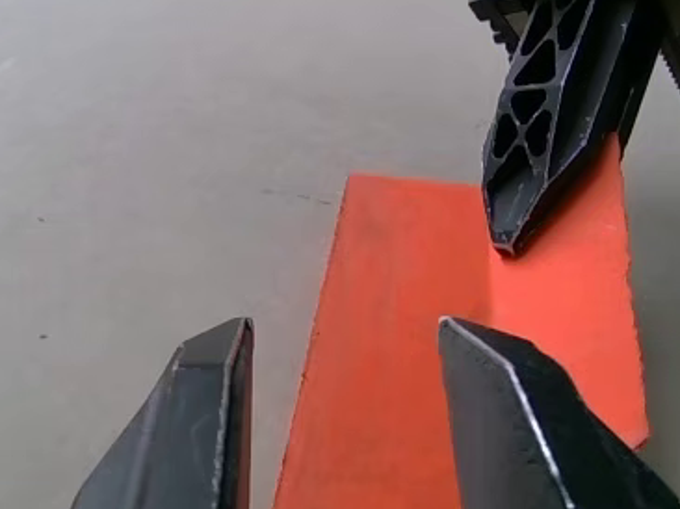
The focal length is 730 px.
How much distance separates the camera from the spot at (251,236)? Somewhere near 20.2 centimeters.
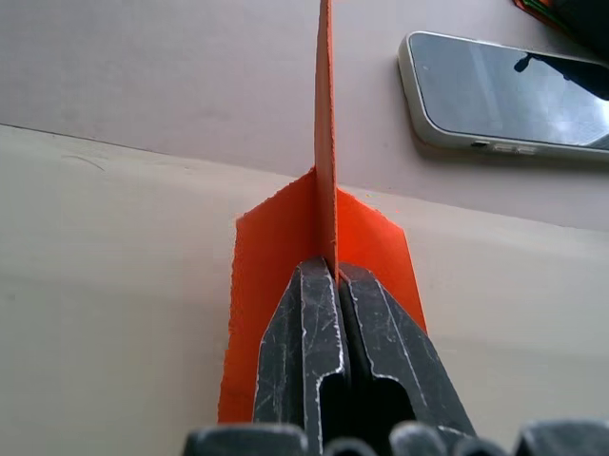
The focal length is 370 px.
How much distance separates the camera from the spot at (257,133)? Somewhere near 15.7 centimeters.
